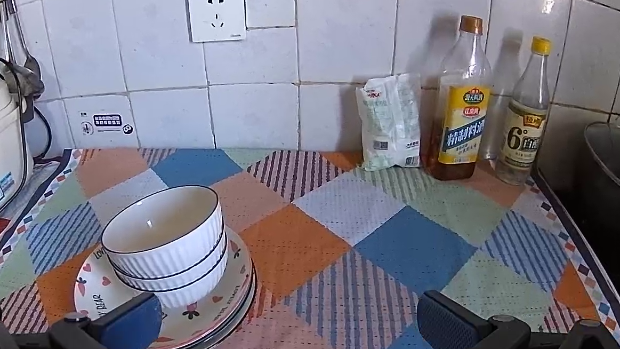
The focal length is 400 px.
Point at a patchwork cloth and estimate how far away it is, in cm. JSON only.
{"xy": [346, 246], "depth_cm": 50.4}
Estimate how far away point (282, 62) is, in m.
0.61
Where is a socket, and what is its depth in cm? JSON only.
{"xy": [215, 7], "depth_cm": 55.3}
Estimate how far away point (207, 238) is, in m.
0.34
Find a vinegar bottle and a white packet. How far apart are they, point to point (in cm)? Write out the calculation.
Vinegar bottle: pixel (464, 75), depth ≈ 53.1 cm
White packet: pixel (387, 101), depth ≈ 59.4 cm
Difference across the image ≈ 11.3 cm
Depth difference = 59.4 − 53.1 = 6.3 cm
Straight-line distance = √(difference across the image² + depth difference²) = √(11.3² + 6.3²) = 12.9 cm
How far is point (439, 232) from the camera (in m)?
0.52
